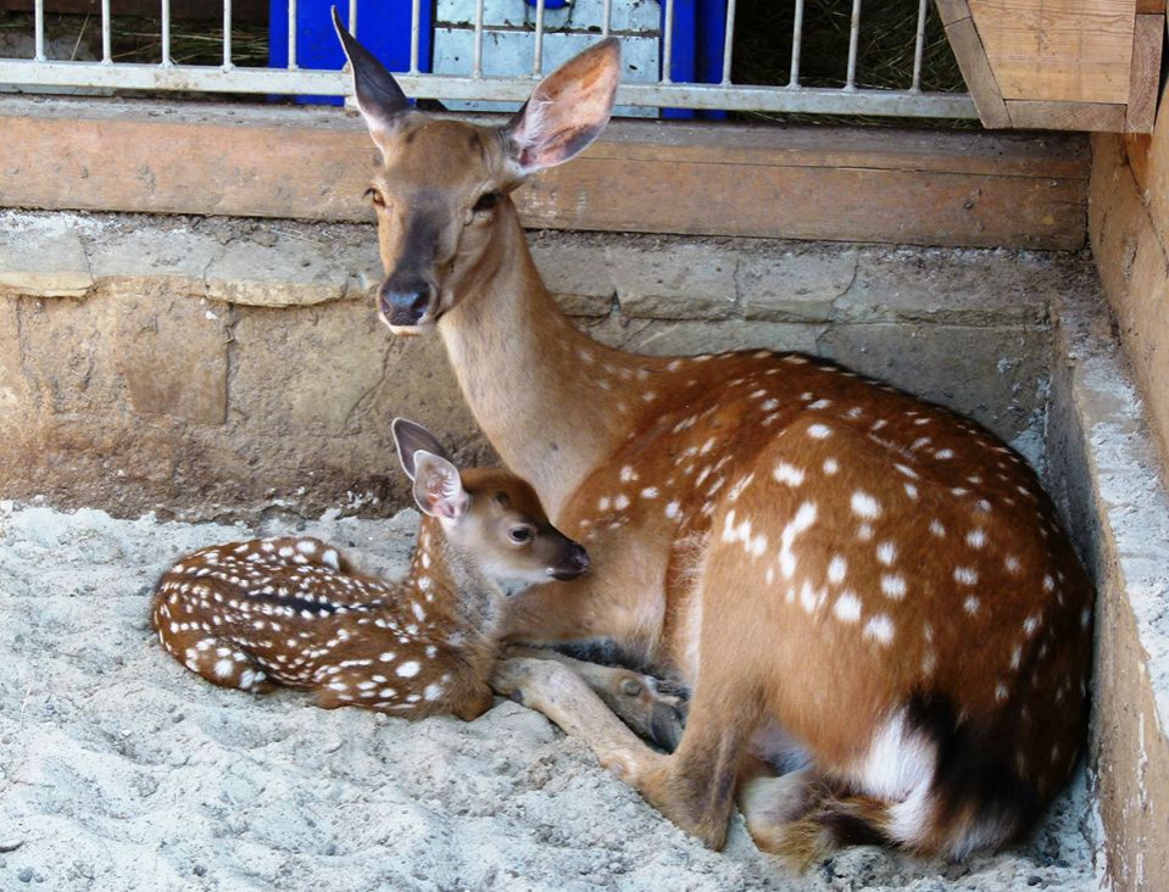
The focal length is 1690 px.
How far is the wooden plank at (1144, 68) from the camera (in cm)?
407.4
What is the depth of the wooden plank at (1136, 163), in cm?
452.0
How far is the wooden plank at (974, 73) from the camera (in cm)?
418.0
